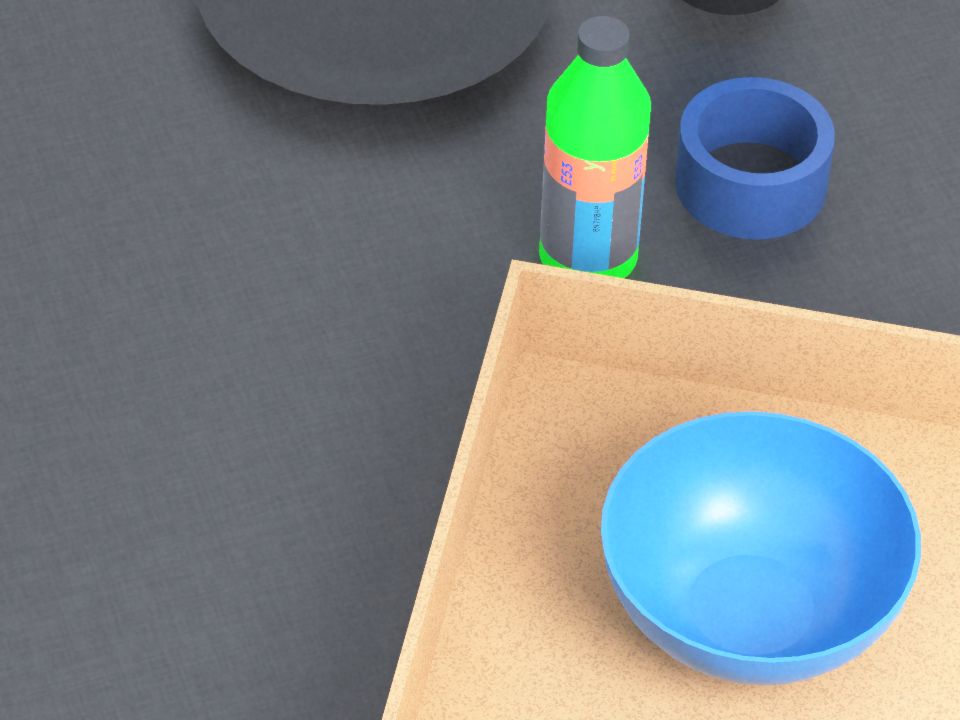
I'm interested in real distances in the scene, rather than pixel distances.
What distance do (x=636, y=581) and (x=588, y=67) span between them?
1.005 ft

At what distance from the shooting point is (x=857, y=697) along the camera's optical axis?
185.5cm

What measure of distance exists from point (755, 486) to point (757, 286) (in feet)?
0.615

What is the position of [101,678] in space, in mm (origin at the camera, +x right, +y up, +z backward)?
(-211, -178, -1855)

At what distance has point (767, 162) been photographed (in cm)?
213.8

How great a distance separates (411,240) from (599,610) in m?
0.312

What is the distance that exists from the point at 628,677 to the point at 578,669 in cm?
2.8

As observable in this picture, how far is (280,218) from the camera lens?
2094 millimetres

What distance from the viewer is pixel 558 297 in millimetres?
1978

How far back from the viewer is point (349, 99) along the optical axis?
2.134 metres

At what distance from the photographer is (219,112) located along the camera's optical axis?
2156mm

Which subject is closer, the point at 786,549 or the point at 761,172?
the point at 786,549

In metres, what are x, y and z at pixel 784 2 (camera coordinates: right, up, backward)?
(0.205, 0.241, -2.240)

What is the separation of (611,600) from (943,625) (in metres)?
0.189

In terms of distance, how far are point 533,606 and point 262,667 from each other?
15.8 centimetres

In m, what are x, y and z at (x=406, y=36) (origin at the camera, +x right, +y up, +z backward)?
(-0.049, 0.214, -2.203)

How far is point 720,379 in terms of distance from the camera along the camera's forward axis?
200.1 cm

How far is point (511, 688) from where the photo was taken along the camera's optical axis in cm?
185.3

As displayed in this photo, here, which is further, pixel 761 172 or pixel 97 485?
pixel 761 172

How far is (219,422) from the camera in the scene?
1.981m

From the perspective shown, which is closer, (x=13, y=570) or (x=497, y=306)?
(x=13, y=570)
